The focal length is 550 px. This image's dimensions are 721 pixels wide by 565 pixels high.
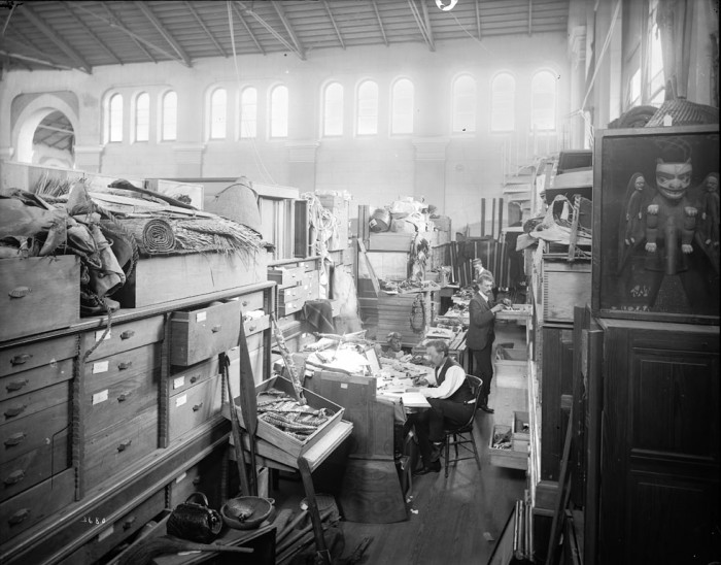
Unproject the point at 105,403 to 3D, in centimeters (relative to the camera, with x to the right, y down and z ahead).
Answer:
(-147, 70, 318)

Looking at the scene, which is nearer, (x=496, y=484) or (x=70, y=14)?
(x=496, y=484)

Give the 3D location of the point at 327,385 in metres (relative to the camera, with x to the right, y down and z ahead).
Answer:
(-0.32, 0.97, 5.19)

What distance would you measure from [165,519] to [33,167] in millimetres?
2539

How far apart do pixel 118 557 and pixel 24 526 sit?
2.16ft

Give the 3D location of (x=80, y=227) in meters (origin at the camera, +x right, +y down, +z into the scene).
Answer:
(-1.51, -0.30, 2.96)

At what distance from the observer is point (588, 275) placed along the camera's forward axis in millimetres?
3490

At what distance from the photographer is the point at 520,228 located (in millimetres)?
14172

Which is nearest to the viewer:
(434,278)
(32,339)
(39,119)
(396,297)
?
(32,339)

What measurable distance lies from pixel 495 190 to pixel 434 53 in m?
4.79

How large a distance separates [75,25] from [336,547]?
1877cm

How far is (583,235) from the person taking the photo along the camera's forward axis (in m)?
3.52

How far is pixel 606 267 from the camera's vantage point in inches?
87.3

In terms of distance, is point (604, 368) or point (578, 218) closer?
point (604, 368)

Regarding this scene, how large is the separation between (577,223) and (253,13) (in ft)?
45.7

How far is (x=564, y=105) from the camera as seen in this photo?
16.3 m

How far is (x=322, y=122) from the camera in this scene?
1867 cm

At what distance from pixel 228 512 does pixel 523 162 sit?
1452 centimetres

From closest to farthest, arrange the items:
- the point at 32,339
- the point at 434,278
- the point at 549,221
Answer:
the point at 32,339, the point at 549,221, the point at 434,278

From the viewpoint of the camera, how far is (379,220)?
36.7 ft

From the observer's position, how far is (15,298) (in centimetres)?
253

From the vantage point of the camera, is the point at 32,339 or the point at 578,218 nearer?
the point at 32,339

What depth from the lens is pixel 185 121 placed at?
1928cm
